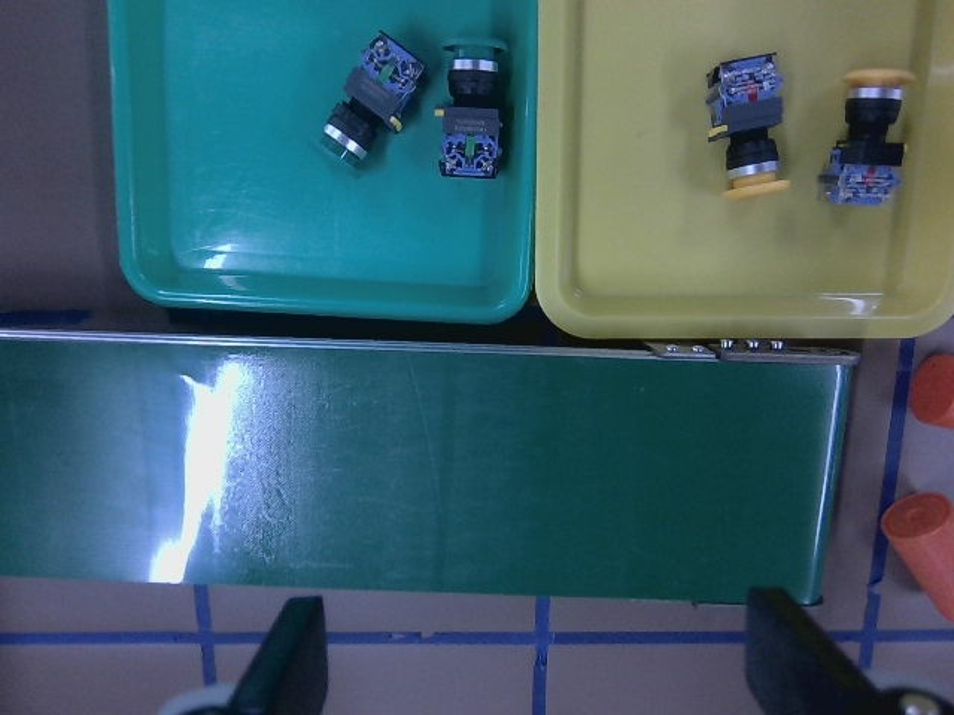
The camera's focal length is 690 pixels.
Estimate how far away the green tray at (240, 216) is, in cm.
41.1
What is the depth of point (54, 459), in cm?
40.1
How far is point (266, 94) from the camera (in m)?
0.425
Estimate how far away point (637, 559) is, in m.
0.412
